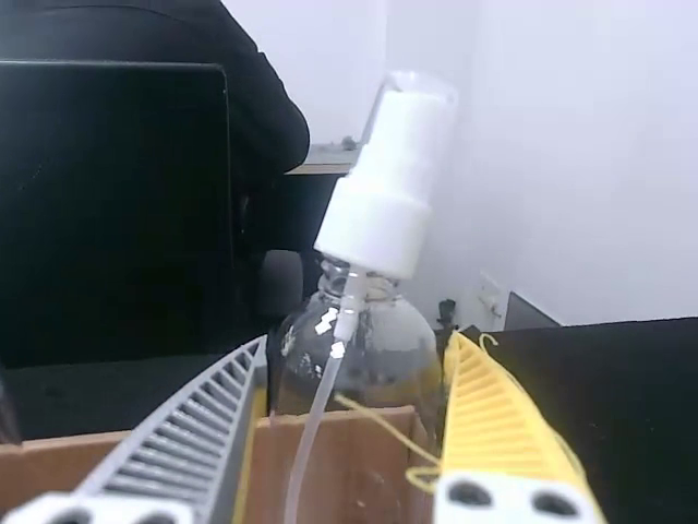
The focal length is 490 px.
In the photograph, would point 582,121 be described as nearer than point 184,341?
No

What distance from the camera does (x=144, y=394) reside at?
0.276m

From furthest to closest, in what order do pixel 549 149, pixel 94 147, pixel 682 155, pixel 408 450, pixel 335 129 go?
pixel 335 129, pixel 549 149, pixel 682 155, pixel 94 147, pixel 408 450

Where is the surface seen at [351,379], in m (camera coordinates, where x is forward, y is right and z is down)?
(0.116, 0.004, 0.029)

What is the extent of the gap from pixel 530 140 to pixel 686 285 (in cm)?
49.2

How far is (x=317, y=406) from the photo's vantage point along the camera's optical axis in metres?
0.117

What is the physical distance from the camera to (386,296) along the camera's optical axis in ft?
0.393

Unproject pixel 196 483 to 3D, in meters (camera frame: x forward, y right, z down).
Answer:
(0.087, -0.024, 0.040)

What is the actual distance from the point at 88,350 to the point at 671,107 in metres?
0.901

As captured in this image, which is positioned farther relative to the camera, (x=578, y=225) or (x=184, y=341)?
(x=578, y=225)

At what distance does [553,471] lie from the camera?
0.086 m

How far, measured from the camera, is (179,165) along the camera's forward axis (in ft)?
1.463

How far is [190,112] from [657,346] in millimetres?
406

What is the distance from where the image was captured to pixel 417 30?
1418mm

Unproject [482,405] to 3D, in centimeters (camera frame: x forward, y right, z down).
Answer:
(10.6, 3.1, 3.2)

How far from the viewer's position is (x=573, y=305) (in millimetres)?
1104

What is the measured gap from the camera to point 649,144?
2.773 ft

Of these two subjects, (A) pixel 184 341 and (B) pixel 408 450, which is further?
(A) pixel 184 341

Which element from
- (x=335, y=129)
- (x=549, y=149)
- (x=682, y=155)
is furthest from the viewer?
(x=335, y=129)

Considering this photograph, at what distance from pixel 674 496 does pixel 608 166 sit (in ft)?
2.867

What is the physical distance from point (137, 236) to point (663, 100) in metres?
0.829

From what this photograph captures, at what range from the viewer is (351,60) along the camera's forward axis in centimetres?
148.1

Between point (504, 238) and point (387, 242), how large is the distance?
129.2 cm
